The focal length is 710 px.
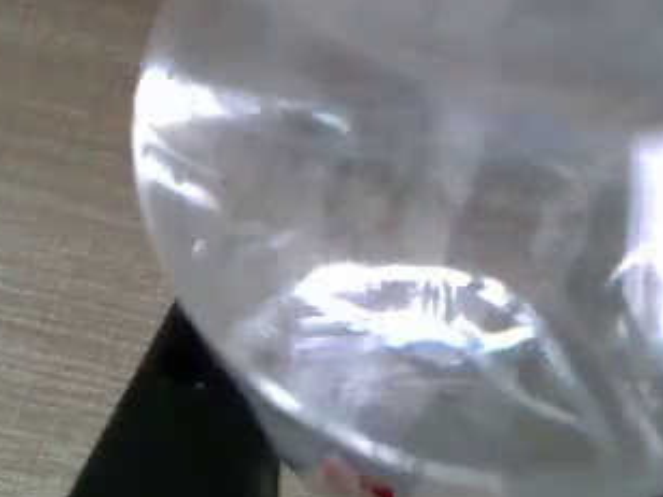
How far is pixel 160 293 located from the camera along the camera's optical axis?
20.9 centimetres

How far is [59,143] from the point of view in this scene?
0.223m

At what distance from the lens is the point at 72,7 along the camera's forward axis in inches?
9.56

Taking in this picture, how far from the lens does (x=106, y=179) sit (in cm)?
22.1

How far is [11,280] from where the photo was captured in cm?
20.5

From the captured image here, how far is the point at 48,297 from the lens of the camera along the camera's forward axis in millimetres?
205

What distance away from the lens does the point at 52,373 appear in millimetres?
197

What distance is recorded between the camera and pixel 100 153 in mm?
224

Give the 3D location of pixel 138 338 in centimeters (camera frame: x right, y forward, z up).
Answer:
(-5.4, 20.3, -2.5)

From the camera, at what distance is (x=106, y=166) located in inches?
8.76
